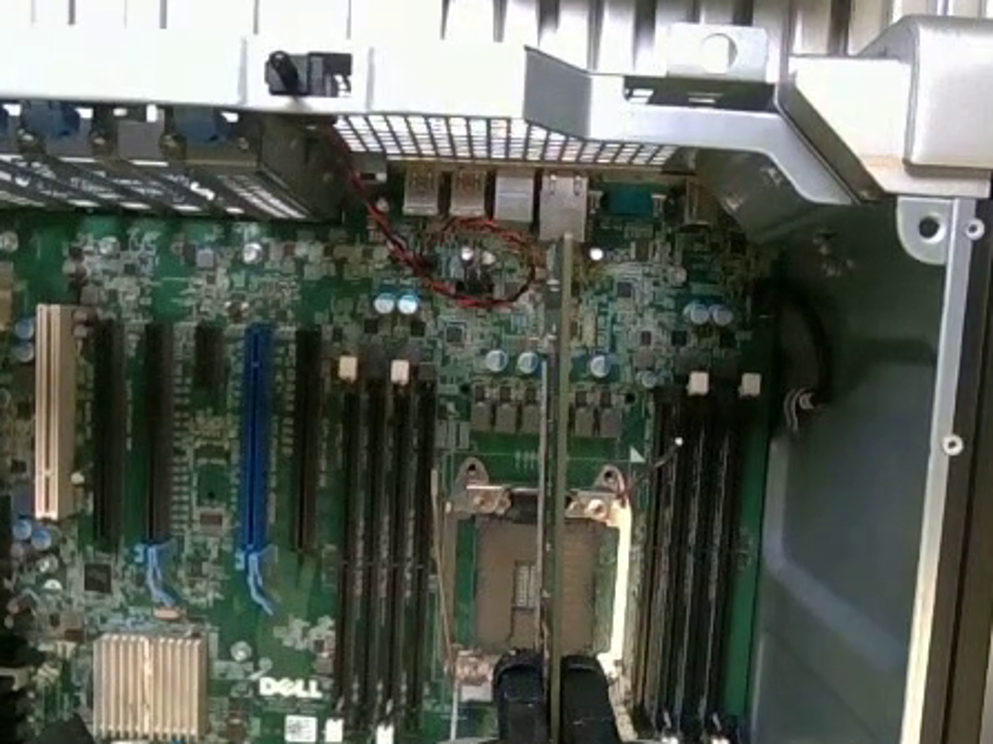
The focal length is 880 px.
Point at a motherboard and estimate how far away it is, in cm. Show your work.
Position in the image: (265, 465)
Opposite edges: (9, 550), (760, 495)
Apparent size = sqrt((760 - 9)^2 + (550 - 495)^2) = 753 px
Actual size ≈ 30.7 cm
Distance from the camera = focal length * actual size / apparent size = 880 * 30.7 / 753 = 35.9 cm
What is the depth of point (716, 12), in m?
0.360
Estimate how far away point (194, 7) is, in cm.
36.2
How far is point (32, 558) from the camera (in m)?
0.365
